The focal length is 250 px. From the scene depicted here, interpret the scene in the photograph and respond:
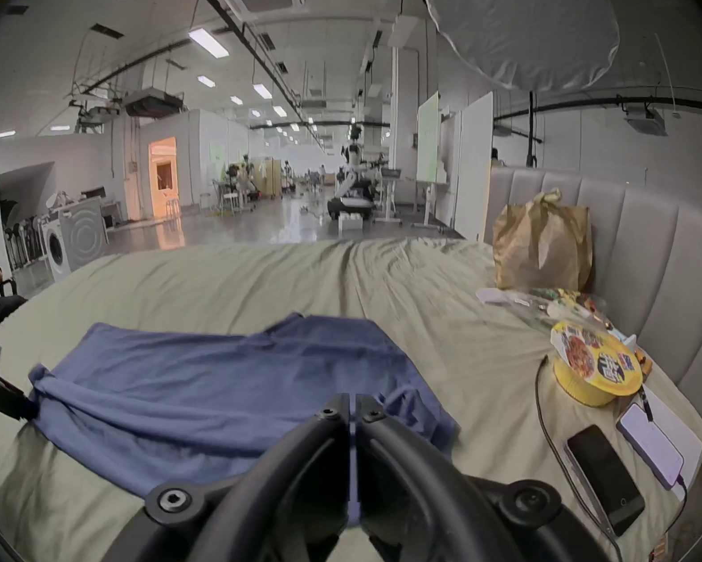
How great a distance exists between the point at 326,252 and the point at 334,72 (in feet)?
24.903

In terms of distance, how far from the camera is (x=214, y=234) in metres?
3.594

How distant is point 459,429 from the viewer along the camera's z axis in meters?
0.246

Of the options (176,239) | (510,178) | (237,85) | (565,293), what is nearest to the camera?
(565,293)

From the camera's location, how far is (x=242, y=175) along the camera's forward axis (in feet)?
18.528

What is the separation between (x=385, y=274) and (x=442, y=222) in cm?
354.0

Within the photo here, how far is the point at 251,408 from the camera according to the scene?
27.0 centimetres

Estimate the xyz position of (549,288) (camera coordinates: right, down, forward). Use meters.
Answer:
(0.471, 0.014, 0.482)

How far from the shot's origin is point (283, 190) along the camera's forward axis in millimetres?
6517

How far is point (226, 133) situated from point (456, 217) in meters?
6.908

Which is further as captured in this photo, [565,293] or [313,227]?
[313,227]

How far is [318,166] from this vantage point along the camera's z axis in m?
6.516

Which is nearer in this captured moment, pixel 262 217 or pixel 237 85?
pixel 262 217

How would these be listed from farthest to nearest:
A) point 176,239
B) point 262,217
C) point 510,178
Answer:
point 262,217 > point 176,239 > point 510,178

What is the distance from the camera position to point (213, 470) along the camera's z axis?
0.185m

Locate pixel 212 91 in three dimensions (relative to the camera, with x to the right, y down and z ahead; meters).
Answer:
(-3.947, -5.417, 5.174)

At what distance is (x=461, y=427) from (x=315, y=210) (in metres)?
4.961

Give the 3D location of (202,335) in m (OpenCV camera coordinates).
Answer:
(-0.261, 0.094, 0.389)

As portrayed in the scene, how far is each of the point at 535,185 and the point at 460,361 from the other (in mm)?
705

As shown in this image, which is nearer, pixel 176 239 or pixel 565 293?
pixel 565 293

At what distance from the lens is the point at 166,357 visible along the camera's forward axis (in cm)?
33.0

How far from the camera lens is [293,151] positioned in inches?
251.74

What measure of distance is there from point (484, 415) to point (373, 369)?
161 millimetres
